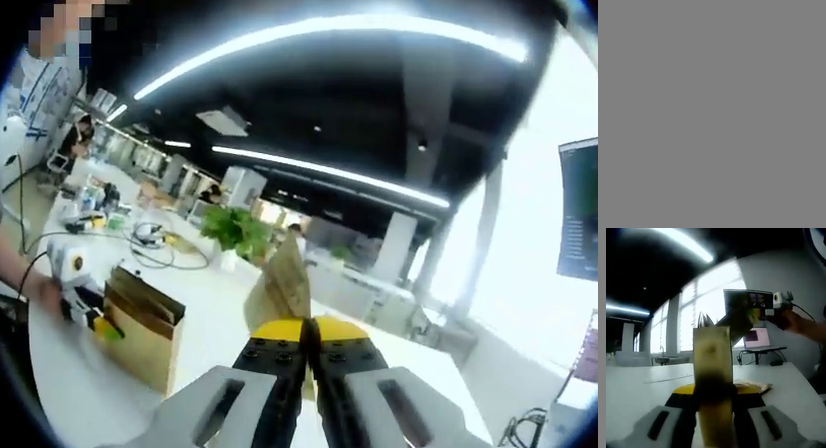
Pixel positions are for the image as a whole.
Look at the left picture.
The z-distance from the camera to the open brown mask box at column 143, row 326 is 7.9 inches.
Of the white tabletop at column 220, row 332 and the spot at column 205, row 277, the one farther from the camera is the spot at column 205, row 277.
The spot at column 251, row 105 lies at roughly 126.8 inches from the camera.
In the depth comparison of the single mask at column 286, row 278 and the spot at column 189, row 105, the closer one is the single mask at column 286, row 278.
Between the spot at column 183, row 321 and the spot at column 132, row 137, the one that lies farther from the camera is the spot at column 132, row 137.
